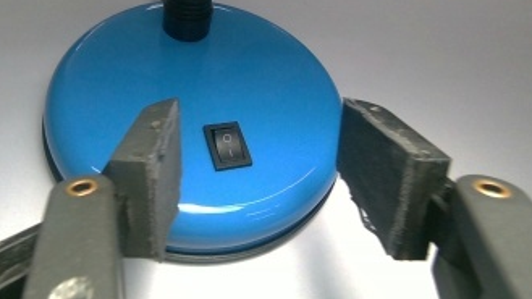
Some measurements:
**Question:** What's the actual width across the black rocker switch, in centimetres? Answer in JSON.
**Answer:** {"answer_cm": 1.4}

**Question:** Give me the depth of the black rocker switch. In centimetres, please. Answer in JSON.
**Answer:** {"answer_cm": 13.9}

